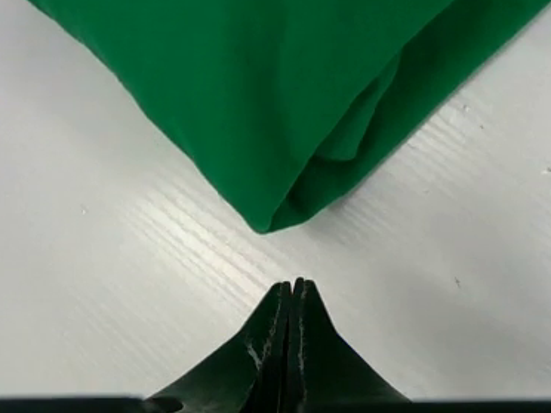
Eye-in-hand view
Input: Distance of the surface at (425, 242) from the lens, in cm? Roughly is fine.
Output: 20 centimeters
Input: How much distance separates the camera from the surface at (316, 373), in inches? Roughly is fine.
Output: 3 inches
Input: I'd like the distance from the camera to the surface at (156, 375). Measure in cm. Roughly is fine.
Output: 25 centimeters
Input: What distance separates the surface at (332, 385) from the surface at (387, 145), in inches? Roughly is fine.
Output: 5 inches
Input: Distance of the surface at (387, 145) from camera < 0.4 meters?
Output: Yes
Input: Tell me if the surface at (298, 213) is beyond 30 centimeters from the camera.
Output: No
